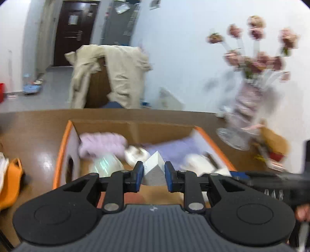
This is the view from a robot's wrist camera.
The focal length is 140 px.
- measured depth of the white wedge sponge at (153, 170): 13 cm
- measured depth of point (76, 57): 78 cm
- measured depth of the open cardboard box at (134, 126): 34 cm
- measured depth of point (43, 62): 257 cm
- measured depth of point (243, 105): 60 cm
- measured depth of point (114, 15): 201 cm
